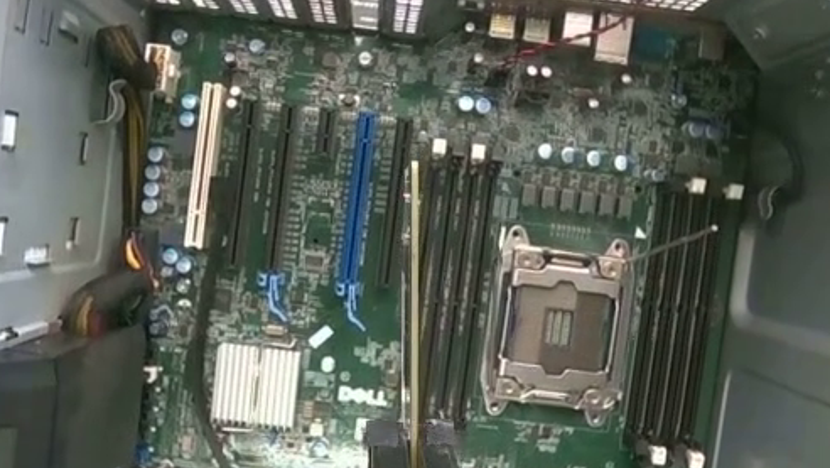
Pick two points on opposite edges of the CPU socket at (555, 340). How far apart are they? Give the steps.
Actual span ~ 8.3 cm
Edge pixels: (548, 404), (566, 251)
Span in pixels = sqrt((566 - 548)**2 + (404 - 251)**2) = 154 px
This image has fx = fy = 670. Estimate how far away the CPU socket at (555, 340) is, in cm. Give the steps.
Distance from the camera = focal length * actual span / span in pixels = 670 * 8.3 / 154 = 36.1 cm
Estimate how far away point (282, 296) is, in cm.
36.3
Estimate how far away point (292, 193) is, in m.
0.36
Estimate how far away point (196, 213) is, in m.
0.35
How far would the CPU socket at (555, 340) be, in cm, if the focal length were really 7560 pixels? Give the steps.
Distance from the camera = focal length * actual span / span in pixels = 7560 * 8.3 / 154 = 407.5 cm
